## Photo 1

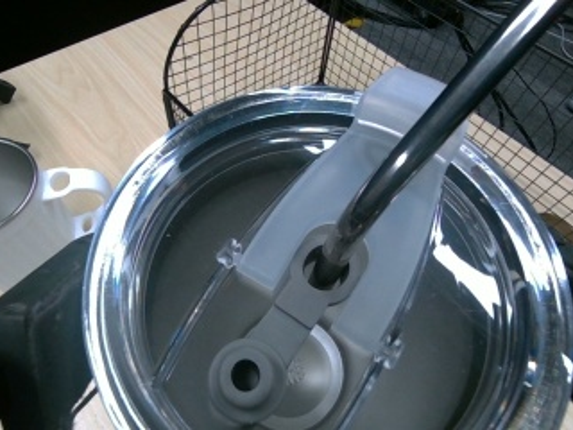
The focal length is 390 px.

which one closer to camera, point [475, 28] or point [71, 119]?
Point [71, 119]

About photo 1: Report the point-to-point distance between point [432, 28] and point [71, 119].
1.62 meters

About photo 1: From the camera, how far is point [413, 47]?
1.56 meters

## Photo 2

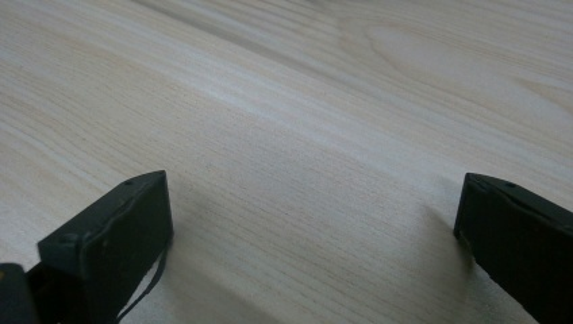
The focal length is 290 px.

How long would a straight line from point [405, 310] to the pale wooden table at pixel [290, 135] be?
0.07 meters

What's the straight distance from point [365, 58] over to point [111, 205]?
0.12 meters

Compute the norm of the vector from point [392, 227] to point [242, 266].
0.05 meters

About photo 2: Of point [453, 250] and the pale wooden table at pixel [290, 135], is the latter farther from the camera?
Yes

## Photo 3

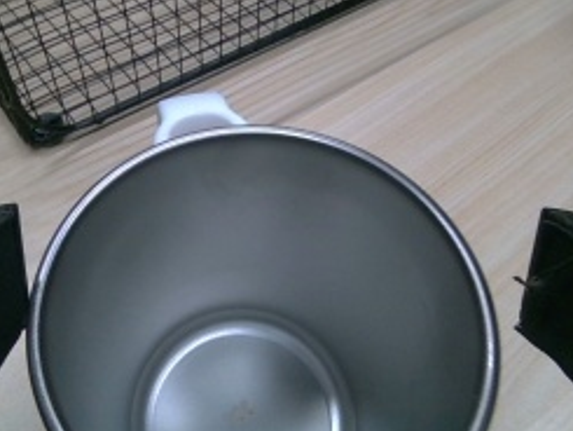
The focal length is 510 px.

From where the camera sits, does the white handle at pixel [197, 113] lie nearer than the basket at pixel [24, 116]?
Yes

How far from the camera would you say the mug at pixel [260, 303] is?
0.13 meters

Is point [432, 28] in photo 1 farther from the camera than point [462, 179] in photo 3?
Yes

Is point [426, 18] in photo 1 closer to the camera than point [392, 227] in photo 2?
No

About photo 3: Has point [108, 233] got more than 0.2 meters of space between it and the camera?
No

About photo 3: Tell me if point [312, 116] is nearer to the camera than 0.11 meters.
No

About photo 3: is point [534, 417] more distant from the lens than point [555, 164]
No

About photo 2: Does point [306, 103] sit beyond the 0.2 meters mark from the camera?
No

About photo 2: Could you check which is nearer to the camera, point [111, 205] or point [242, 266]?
Point [111, 205]

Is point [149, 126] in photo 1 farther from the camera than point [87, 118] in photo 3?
Yes

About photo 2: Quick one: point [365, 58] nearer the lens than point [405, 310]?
No

